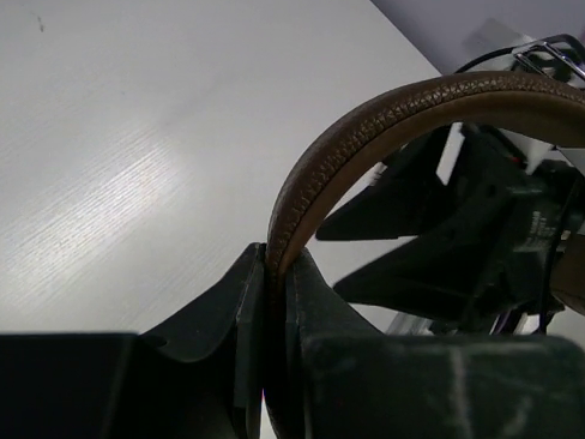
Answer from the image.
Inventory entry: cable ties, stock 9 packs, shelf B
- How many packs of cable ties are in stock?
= There are 9 packs of cable ties in stock.
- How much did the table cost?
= The photo doesn't show what the table cost, so I can't tell.
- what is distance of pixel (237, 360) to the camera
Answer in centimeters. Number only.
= 7.4
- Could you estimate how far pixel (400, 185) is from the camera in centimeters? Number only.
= 31.0
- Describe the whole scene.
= A black gripper in the foreground holds a curved brown band with a textured, leather-like edge over a pale, smooth surface. Another black device with pointed fingers and some cables is visible behind the band on the right.
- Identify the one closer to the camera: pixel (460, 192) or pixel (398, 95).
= pixel (398, 95)
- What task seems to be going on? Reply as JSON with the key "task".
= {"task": "gripping or handling a curved brown band, possibly a headband"}
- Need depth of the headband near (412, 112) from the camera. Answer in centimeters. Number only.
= 11.9
